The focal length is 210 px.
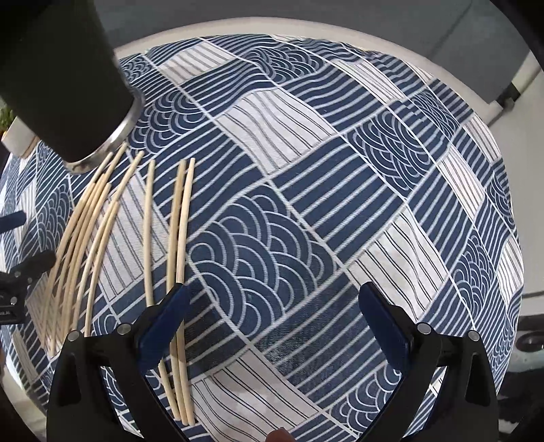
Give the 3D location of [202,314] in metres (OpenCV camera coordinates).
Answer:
(-0.042, 0.053, 0.115)

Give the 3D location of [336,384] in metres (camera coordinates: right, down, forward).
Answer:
(0.043, 0.105, 0.105)

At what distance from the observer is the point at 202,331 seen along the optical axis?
0.112 m

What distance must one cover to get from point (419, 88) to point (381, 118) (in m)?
0.133

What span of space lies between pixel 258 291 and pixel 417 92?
11.92 inches

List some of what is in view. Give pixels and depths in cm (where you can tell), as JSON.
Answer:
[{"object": "chopsticks", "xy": [180, 224], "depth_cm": 12.8}, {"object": "black cup", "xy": [61, 78]}]

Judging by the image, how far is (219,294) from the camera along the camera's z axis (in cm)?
11.9

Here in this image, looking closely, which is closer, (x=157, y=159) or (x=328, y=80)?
(x=157, y=159)

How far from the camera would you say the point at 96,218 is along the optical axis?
0.125 m

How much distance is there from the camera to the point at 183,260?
123 millimetres

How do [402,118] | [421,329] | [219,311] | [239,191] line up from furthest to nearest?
1. [402,118]
2. [239,191]
3. [219,311]
4. [421,329]

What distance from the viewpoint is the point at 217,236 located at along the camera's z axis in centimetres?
12.8

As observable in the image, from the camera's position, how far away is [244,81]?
0.542ft

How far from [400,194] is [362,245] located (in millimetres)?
57

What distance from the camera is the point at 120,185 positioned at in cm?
13.1

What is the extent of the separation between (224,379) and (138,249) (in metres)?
0.104

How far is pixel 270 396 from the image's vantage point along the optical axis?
0.102m

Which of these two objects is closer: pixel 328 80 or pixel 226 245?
pixel 226 245
